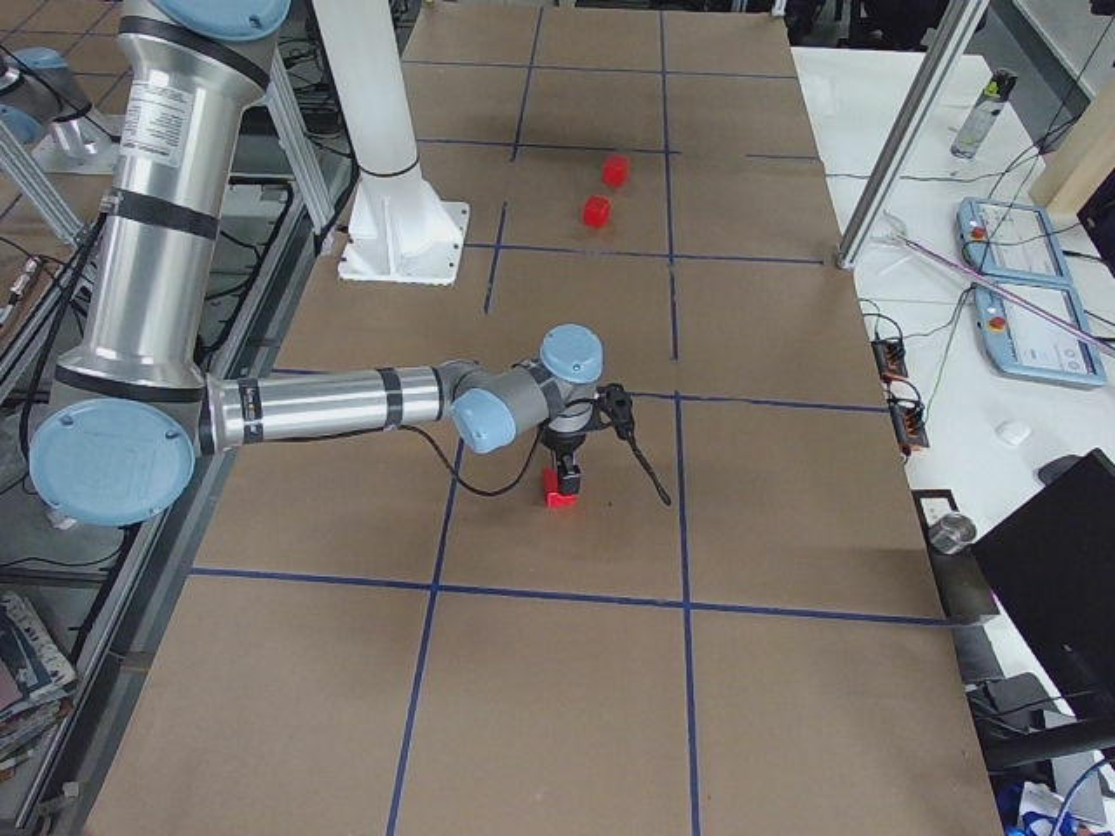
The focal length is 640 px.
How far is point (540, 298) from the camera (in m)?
1.390
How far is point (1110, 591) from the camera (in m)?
0.774
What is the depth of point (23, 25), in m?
2.151
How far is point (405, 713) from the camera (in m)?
0.917
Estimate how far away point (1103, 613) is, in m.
0.794
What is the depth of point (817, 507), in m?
1.105
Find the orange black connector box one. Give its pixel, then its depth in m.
(889, 352), 1.387 m
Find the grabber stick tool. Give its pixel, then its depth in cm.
(1086, 331), 141.9 cm
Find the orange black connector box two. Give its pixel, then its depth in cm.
(906, 413), 129.7 cm
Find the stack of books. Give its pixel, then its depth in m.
(37, 685), 1.522 m
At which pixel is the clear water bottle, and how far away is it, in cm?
(981, 119), 178.4 cm
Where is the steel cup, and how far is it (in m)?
(952, 533), 1.085 m
